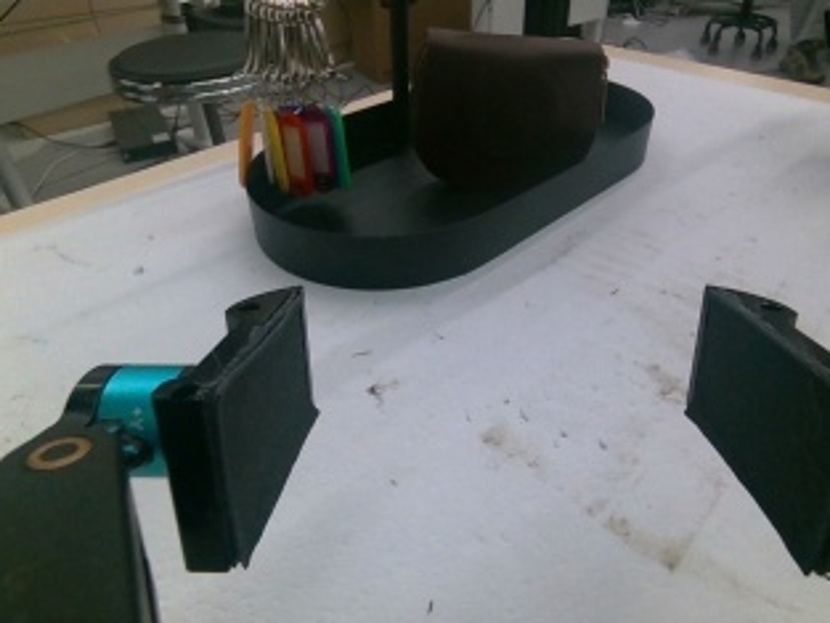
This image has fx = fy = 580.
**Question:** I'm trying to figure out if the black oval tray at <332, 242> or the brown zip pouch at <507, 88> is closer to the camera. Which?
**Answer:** The black oval tray is closer to the camera.

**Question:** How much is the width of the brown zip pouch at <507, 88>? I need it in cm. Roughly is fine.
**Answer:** Best guess: 11 cm.

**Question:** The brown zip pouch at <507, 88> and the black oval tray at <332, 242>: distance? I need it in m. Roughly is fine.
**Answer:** It comes to 0.13 m.

